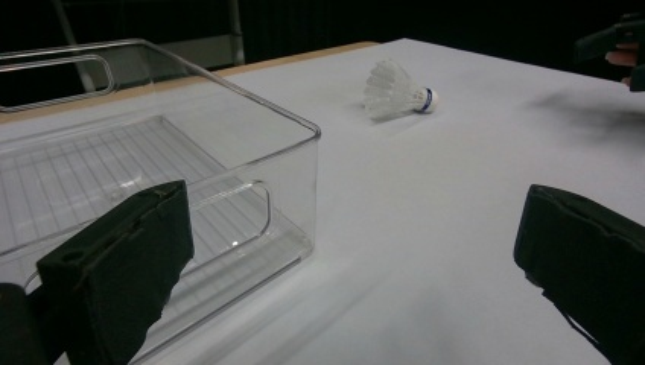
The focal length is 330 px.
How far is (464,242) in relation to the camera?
21.0 centimetres

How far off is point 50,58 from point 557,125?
1.653ft

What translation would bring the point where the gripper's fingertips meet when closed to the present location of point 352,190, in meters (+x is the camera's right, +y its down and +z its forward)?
(0.013, 0.004, 0.140)

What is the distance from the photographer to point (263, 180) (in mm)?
138

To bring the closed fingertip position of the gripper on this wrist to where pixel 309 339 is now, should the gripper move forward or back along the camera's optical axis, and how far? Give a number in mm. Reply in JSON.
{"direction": "forward", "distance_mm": 42}

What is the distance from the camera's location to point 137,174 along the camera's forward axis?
0.850ft

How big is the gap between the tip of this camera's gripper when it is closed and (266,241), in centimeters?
6.8

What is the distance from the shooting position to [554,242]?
0.07 meters

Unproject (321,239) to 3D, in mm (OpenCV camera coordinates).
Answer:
(-1, 36, 208)

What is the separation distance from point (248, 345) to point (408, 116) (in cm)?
29.3

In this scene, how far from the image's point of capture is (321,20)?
5.134 feet

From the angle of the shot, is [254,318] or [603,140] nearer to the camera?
[254,318]

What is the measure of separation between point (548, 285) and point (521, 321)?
0.362ft

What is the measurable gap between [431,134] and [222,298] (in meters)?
0.26

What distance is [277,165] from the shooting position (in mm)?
139

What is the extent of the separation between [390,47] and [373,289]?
56.4cm

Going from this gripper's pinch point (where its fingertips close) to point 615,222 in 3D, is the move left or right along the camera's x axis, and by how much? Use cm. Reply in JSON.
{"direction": "right", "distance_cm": 4.8}

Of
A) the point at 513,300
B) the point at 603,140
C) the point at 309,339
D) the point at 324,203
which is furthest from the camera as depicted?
the point at 603,140

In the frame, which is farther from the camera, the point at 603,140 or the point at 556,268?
the point at 603,140

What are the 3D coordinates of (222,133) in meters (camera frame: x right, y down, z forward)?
(-0.073, -0.036, 0.241)

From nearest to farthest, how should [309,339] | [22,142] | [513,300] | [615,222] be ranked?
[615,222] → [309,339] → [513,300] → [22,142]

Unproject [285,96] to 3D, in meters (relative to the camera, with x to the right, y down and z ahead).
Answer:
(-0.046, -0.107, 0.407)

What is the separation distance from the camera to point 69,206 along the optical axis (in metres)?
0.23

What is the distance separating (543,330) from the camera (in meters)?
0.16

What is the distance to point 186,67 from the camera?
249mm

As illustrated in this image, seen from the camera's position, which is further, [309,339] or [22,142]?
[22,142]
